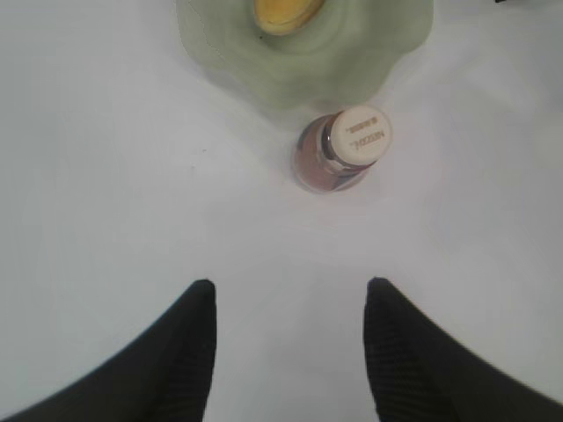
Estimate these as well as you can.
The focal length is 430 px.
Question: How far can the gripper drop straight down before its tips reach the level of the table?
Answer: about 26.9 cm

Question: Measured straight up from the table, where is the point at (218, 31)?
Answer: about 1.9 cm

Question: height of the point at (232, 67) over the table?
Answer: about 3.3 cm

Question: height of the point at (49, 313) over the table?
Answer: about 0.0 cm

